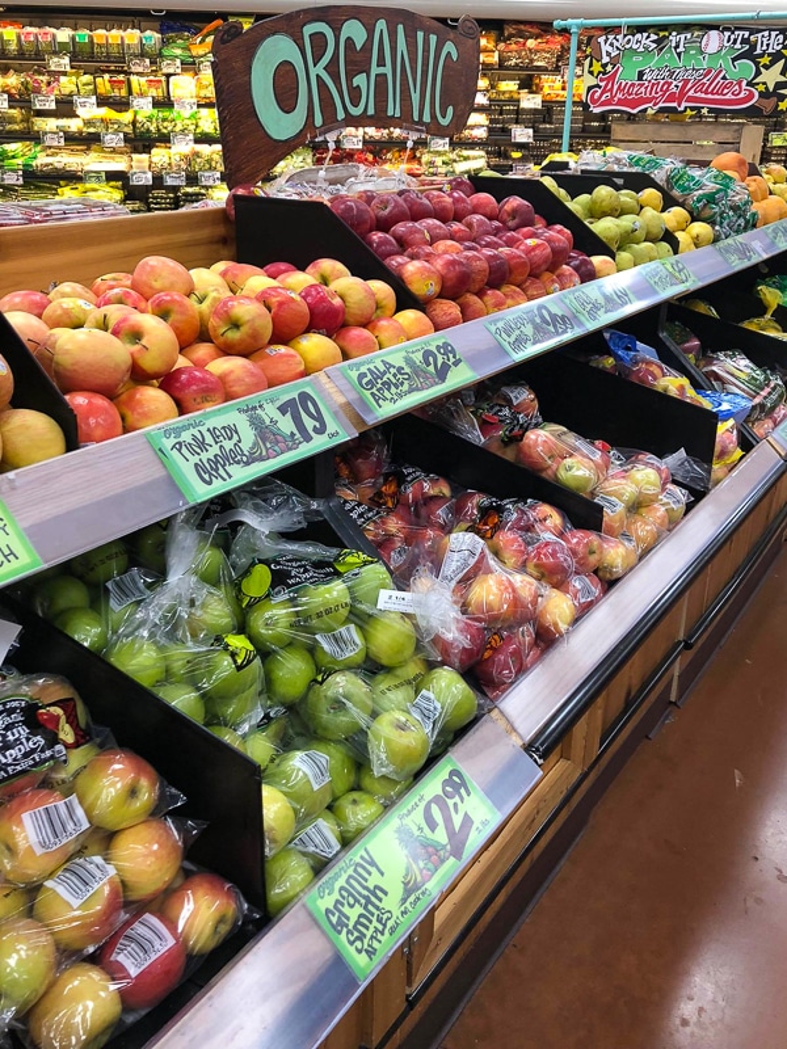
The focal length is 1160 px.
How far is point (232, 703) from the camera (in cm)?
102.3
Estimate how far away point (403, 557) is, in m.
1.330
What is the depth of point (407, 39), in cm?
154.2
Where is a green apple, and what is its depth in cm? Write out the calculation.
Location: (396, 745)
Edge pixels: (396, 711), (398, 779)
Span in pixels = √((398 - 396)² + (779 - 711)²) = 68 px
Actual span ≈ 6.1 cm
Distance from the camera = focal length × actual span / span in pixels = 1160 × 6.1 / 68 = 104.1 cm
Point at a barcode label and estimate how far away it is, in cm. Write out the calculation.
Location: (80, 879)
Edge pixels: (55, 890), (109, 864)
Span in pixels = √((109 - 55)² + (890 - 864)²) = 60 px
Actual span ≈ 4.5 cm
Distance from the camera = focal length × actual span / span in pixels = 1160 × 4.5 / 60 = 87.0 cm
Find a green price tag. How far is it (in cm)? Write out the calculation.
Location: (400, 867)
Edge pixels: (335, 946), (471, 780)
Span in pixels = √((471 - 335)² + (946 - 780)²) = 215 px
Actual span ≈ 18.1 cm
Distance from the camera = focal length × actual span / span in pixels = 1160 × 18.1 / 215 = 97.7 cm
